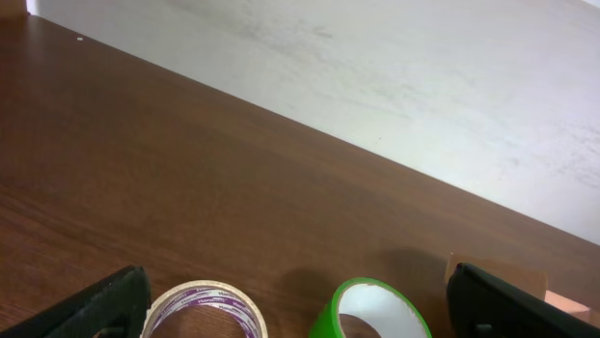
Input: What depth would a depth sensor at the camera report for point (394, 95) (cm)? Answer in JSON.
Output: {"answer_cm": 58.5}
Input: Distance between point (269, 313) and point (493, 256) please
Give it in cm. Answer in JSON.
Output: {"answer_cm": 39.4}
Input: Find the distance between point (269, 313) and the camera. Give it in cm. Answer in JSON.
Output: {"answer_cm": 27.3}
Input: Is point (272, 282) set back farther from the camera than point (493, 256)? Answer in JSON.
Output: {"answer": false}
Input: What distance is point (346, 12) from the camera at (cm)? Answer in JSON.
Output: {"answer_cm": 52.5}
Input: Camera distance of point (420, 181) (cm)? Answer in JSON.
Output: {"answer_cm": 61.6}
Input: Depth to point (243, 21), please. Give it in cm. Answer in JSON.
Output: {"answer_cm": 55.3}
